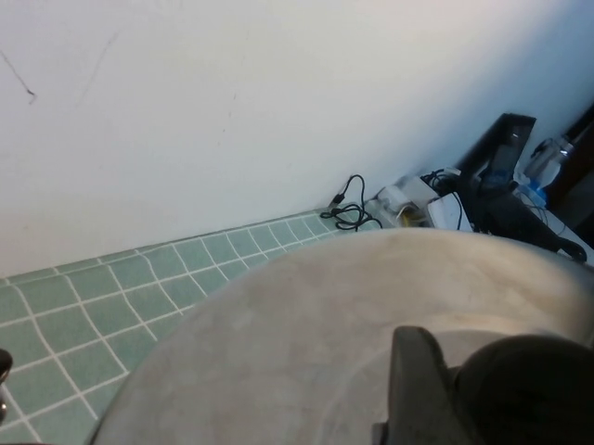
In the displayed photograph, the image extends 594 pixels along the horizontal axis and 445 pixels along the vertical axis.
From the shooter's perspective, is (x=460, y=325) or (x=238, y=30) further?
(x=238, y=30)

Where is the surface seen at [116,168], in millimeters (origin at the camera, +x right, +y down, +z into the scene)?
(-141, -49, 449)

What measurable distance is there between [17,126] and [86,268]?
0.658 ft

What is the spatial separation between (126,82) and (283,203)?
0.38 meters

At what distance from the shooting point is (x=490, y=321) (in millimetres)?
195

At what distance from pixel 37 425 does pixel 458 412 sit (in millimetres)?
390

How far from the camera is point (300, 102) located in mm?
557

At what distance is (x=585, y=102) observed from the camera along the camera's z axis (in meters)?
1.49

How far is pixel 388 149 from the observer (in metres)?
0.83

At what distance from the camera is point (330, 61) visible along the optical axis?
536 millimetres

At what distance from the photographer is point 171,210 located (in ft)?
1.84

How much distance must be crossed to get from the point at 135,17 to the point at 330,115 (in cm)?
31.0

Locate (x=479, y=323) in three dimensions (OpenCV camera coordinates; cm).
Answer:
(6.4, 3.2, 19.3)

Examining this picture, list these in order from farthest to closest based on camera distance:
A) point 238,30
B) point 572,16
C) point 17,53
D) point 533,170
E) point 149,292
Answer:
point 533,170
point 572,16
point 149,292
point 238,30
point 17,53

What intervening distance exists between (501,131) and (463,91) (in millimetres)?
311

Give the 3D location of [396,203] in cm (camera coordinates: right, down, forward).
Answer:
(18.4, -4.7, 99.8)

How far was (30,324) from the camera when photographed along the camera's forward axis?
0.45 metres

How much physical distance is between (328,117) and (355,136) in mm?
102

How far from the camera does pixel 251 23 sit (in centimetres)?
41.9

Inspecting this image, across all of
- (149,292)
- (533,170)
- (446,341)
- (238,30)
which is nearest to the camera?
(446,341)

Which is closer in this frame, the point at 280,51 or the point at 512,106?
the point at 280,51

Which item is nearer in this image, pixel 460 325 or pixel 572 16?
pixel 460 325

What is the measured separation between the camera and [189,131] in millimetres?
475
